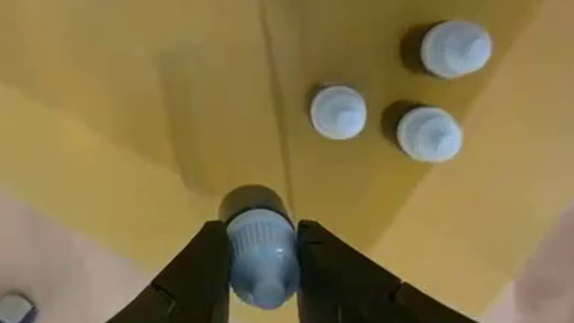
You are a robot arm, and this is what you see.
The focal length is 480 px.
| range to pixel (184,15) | 18.5 cm |
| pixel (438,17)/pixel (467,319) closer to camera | pixel (467,319) |
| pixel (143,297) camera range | 6.8 cm |
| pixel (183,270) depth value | 7.9 cm |
